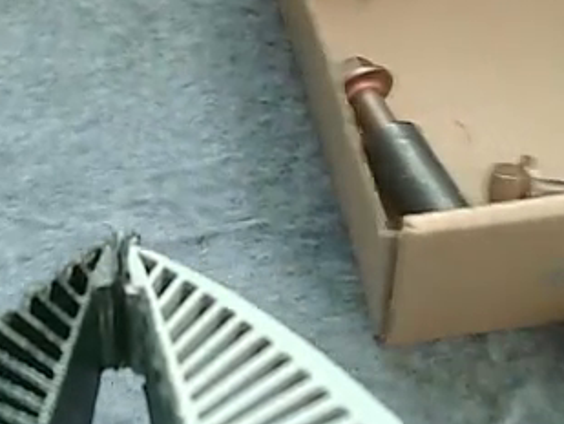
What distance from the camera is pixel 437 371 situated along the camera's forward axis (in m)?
0.211

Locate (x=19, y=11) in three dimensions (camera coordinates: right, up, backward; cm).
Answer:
(-9.7, 7.4, -29.2)

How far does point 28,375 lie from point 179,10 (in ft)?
0.691

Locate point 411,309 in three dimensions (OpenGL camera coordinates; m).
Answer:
(0.029, -0.022, -0.199)

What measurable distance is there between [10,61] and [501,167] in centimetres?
16.6

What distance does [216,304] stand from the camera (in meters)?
0.114

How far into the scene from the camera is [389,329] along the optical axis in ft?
0.679

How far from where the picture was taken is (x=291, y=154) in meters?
0.250

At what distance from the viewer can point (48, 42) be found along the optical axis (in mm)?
282

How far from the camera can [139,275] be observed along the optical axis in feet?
0.402

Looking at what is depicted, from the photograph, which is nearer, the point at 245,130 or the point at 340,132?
the point at 340,132

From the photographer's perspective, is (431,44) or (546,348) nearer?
(546,348)

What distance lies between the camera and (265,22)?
0.282 m

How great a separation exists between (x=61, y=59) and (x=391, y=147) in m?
0.122

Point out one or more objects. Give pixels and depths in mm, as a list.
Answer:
- cardboard box (535, 264): 188 mm

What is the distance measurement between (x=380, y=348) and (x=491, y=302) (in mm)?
30

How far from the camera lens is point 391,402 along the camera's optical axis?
0.207 m

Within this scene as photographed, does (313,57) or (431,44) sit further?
(431,44)
